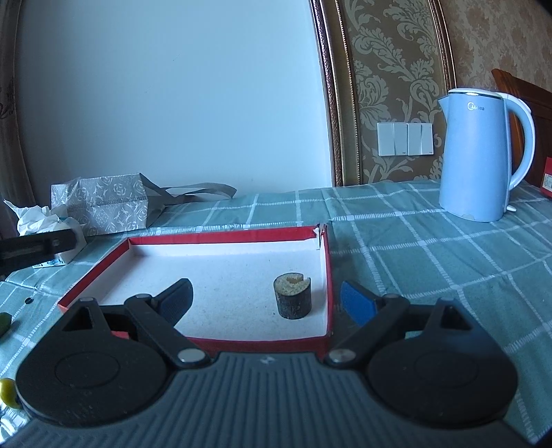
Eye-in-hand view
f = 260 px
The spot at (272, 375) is 5.3 inches above the work surface.
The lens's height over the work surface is 7.4 inches.
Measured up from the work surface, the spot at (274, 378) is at 5.3 inches.
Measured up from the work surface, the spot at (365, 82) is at 9.7 inches.
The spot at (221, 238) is 1.0 inches above the work surface.
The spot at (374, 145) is 3.2 inches above the work surface.
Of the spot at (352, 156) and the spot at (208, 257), the spot at (208, 257) is lower.
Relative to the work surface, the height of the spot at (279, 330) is 0.0 inches.
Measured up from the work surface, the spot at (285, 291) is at 1.3 inches.
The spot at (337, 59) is 12.2 inches above the work surface.
